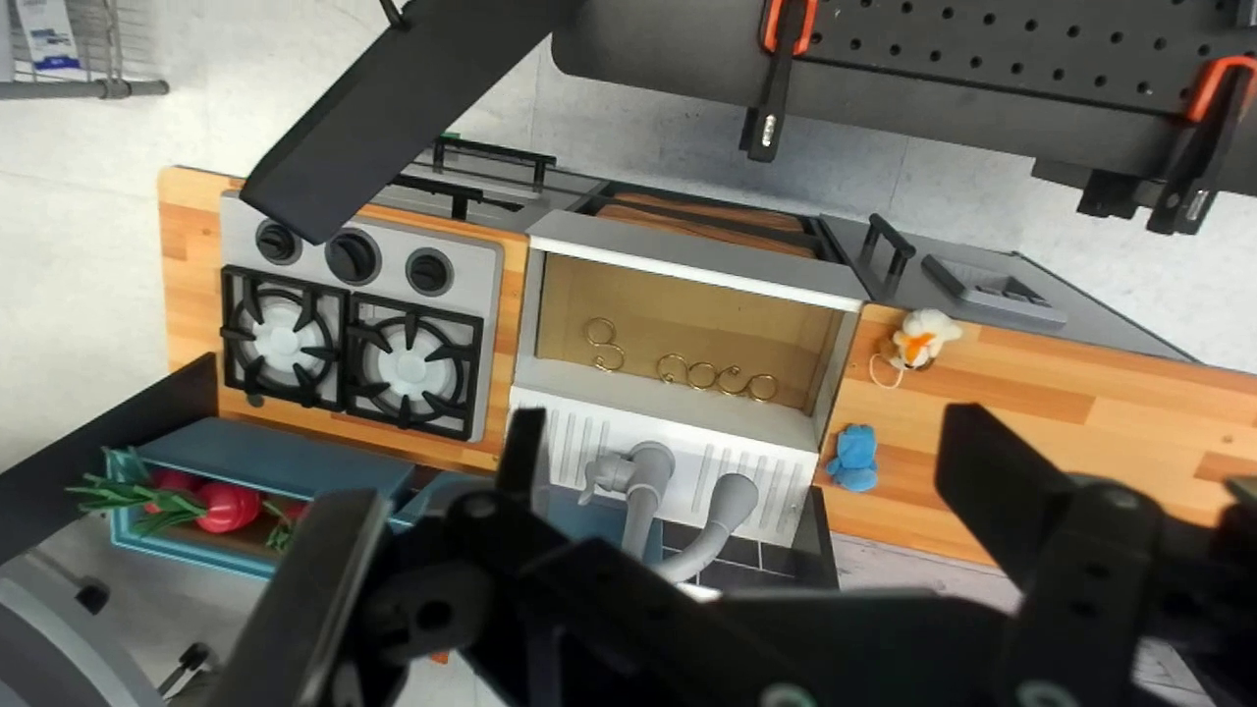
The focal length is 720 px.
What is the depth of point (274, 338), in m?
0.76
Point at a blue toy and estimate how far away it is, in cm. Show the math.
Position in the image: (852, 467)
Endpoints: (851, 425), (851, 490)
Apparent size = 490 - 425 = 65 px
True size ≈ 6.6 cm
Distance = focal length × true size / apparent size = 720 × 6.6 / 65 = 73.1 cm
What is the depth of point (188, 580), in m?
1.80
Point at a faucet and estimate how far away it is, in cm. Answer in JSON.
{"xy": [634, 474], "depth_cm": 72.5}
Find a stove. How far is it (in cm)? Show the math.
Position in the image: (359, 315)
Endpoints: (223, 294), (492, 341)
Apparent size = √((492 - 223)² + (341 - 294)²) = 273 px
True size ≈ 29.0 cm
Distance = focal length × true size / apparent size = 720 × 29.0 / 273 = 76.5 cm
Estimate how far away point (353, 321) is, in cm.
74.7
